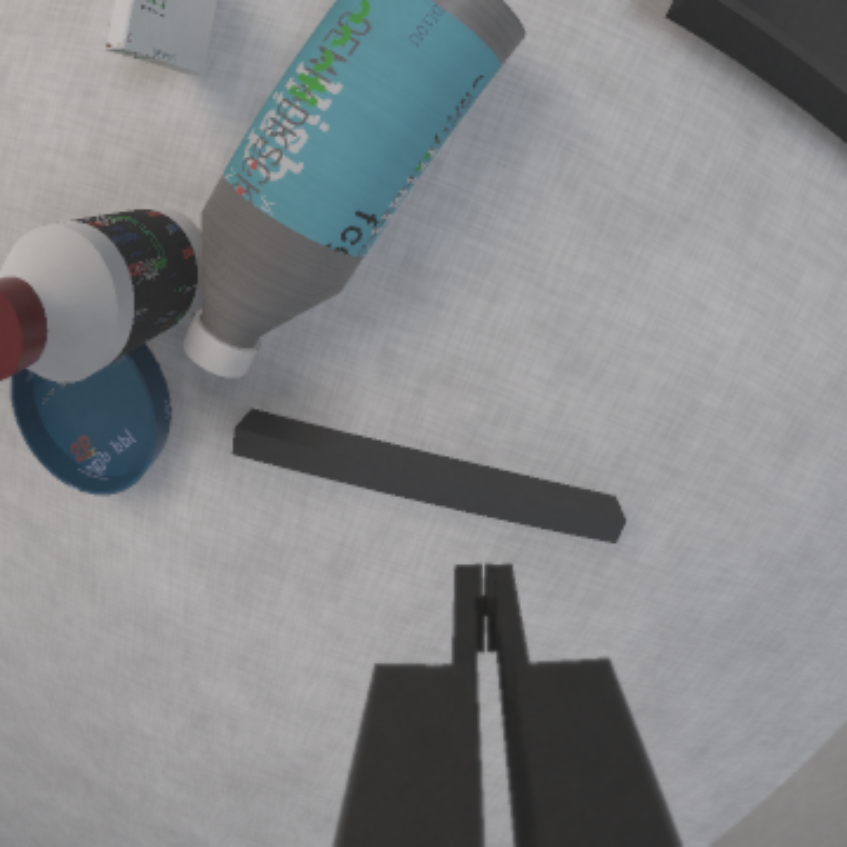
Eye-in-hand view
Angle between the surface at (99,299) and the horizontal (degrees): 57
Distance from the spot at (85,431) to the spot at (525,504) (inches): 9.1
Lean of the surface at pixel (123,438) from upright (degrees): 90
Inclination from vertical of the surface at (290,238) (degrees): 72
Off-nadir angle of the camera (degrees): 23
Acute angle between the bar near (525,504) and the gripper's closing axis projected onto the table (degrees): 16
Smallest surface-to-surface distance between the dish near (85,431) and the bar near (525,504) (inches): 1.6
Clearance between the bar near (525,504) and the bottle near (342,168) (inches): 1.2
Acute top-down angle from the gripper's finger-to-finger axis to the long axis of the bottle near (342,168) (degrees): 54
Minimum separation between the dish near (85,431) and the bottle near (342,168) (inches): 1.6
